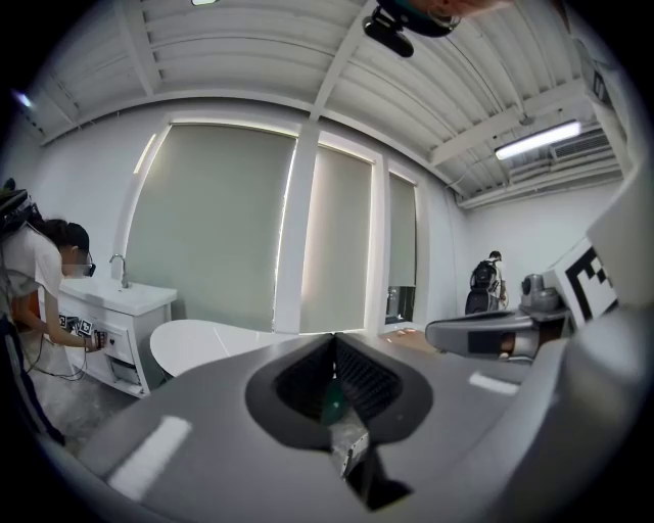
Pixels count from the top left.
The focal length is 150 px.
Quick sanity check: the surface at (240, 260) more than 2.9 m out from the camera?

Nope.

Estimate how far from the lens the surface at (409, 193) is. Report lengths in meters.

2.03 m.

Where along the depth axis is the surface at (373, 311), counting from the camera? Report lengths in meters.

1.54 m.

